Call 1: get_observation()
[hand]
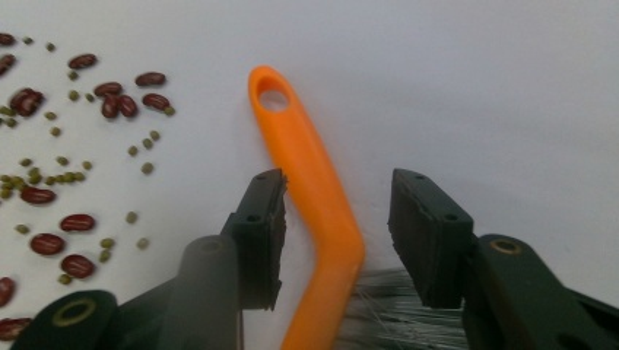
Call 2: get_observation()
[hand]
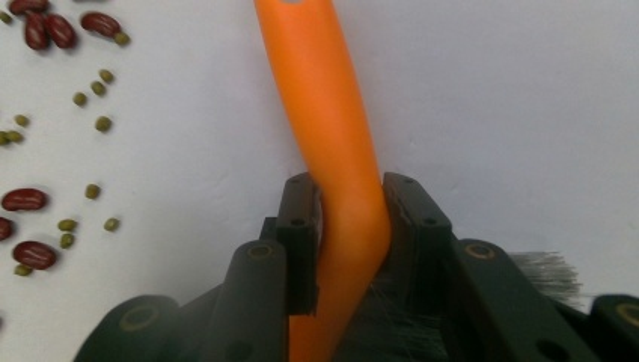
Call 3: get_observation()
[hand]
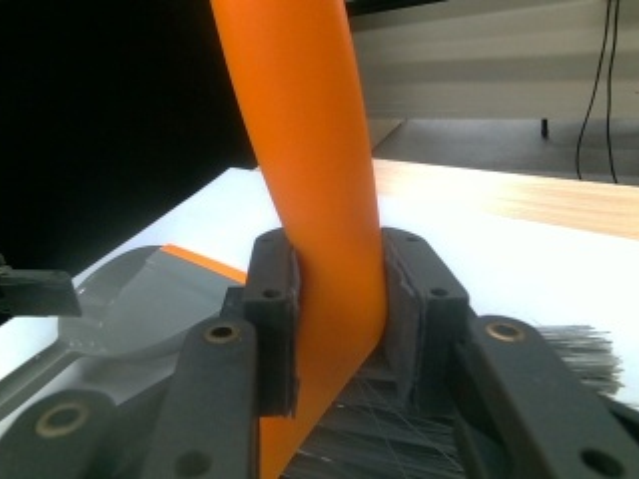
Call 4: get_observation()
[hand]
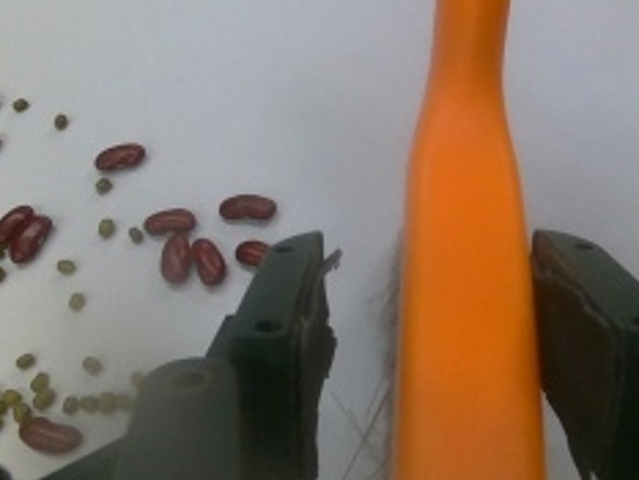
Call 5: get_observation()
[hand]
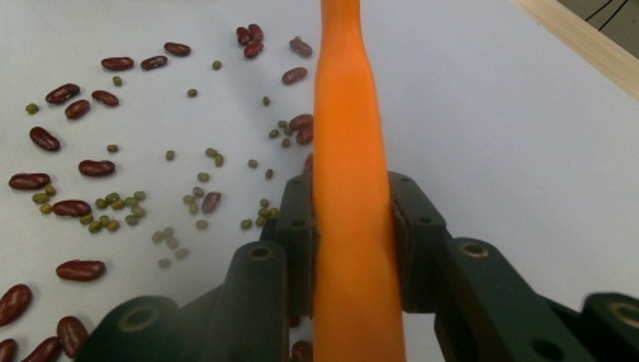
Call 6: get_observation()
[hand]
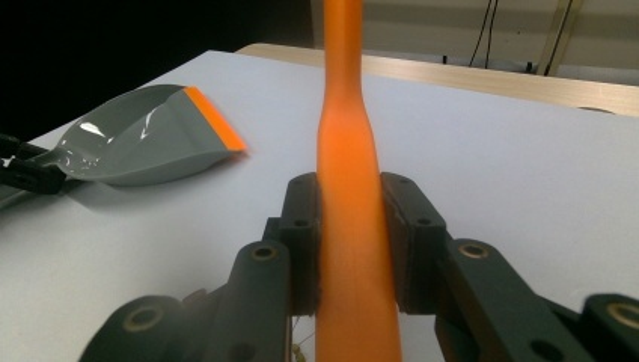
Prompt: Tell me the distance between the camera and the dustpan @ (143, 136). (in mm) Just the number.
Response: 368

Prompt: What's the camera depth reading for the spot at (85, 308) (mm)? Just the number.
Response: 211

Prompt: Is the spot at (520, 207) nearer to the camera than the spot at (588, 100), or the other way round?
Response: spot at (520, 207)

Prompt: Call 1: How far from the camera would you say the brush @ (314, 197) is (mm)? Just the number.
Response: 126

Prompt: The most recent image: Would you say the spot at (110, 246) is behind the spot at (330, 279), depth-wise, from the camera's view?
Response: Yes.

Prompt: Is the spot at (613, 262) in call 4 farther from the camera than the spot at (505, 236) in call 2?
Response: No.

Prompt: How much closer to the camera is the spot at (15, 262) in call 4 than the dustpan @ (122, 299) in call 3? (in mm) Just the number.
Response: 231

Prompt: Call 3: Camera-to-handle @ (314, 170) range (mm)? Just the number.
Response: 79

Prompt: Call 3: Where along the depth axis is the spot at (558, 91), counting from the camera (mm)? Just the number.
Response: 1281

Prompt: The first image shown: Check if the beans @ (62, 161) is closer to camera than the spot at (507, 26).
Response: Yes.

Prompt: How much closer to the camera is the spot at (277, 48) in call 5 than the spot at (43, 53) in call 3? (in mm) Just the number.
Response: 444

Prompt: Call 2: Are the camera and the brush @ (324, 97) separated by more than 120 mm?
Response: No.

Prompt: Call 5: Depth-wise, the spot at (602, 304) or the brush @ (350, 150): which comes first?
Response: spot at (602, 304)

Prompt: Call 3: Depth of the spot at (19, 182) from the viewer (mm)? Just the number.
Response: 654

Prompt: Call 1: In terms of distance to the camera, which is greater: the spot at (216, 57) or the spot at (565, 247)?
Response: spot at (216, 57)

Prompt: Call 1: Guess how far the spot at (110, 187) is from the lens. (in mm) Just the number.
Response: 154

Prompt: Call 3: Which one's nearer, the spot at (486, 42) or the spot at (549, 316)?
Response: spot at (549, 316)

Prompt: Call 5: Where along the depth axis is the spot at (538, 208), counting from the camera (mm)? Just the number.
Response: 178

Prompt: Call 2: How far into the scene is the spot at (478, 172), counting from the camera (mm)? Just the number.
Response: 116

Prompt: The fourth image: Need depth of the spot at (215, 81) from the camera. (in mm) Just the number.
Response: 220

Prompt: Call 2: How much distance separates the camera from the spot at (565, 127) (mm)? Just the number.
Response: 118

